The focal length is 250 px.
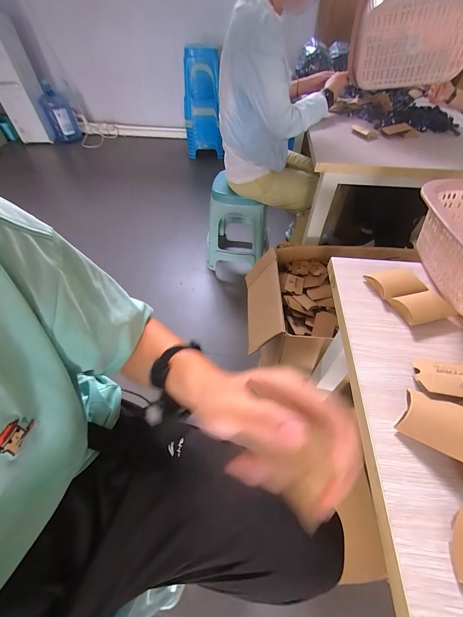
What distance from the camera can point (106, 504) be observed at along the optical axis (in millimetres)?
336

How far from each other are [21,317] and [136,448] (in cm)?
26.5

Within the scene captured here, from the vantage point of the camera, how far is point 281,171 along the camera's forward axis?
1140 millimetres

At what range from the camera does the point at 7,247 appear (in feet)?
0.638

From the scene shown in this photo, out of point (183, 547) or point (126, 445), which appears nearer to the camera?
point (183, 547)

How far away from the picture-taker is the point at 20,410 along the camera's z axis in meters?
0.231

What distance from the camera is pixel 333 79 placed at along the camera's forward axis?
0.937m

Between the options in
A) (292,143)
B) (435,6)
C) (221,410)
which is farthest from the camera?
(292,143)

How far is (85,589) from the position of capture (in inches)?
12.07

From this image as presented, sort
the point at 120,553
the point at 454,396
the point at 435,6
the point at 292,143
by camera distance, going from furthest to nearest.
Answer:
the point at 292,143 → the point at 435,6 → the point at 120,553 → the point at 454,396

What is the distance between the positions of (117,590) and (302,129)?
3.995ft

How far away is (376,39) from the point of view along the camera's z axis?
0.773 m

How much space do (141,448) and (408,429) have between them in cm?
35.1

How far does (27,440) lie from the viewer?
0.249m

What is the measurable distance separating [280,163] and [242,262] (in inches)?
21.10

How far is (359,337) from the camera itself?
352 mm

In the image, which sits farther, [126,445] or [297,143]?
[297,143]

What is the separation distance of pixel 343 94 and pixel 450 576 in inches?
55.00

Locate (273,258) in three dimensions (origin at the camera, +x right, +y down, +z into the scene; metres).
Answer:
(0.141, -0.170, 0.856)

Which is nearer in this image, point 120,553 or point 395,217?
point 120,553

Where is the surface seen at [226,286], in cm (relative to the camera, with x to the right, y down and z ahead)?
(-2.8, -12.8, 146.1)

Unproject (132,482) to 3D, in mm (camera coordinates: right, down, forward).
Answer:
(-139, 243, 354)

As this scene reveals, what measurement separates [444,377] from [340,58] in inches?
70.48
